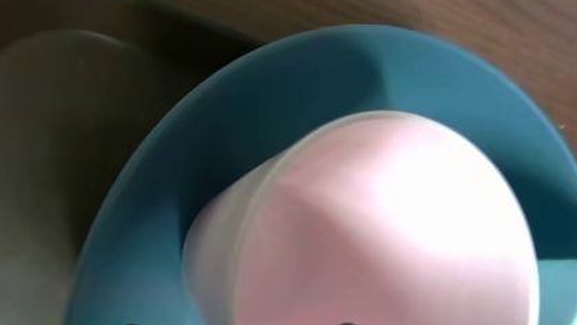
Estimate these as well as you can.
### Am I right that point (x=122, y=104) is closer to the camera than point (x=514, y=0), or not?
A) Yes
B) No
A)

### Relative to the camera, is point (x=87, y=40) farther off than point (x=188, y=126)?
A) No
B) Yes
B)

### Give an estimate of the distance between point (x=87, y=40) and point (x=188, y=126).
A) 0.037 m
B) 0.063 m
B)

